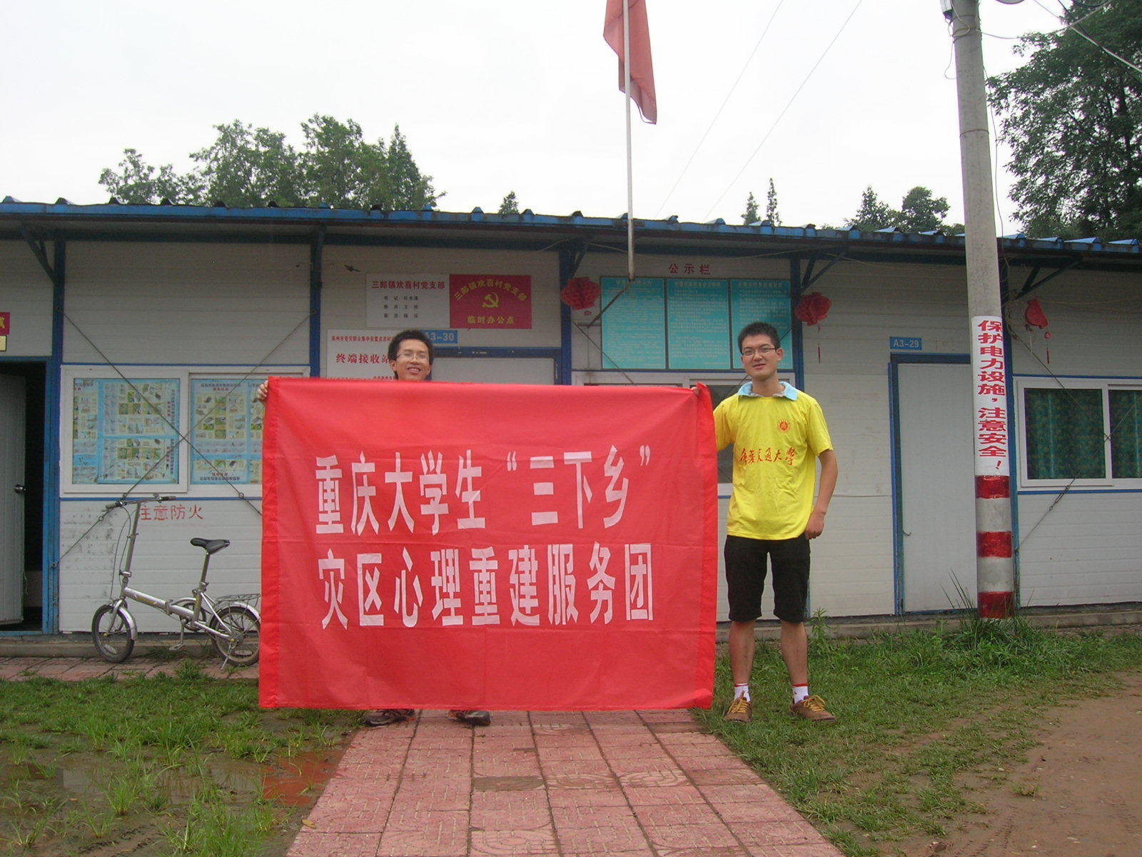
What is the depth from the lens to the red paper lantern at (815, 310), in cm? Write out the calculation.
Edges: (821, 293), (804, 323)
Real size across the view ~ 27.4 cm
Apparent size = sqrt((821 - 804)**2 + (323 - 293)**2) = 34 px
Focal length ~ 860 px
Depth = focal length * real size / apparent size = 860 * 27.4 / 34 = 693.1 cm
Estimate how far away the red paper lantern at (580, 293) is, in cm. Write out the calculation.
Edges: (560, 293), (600, 293)
Real size across the view ~ 29.9 cm
Apparent size = 600 - 560 = 40 px
Depth = focal length * real size / apparent size = 860 * 29.9 / 40 = 642.9 cm
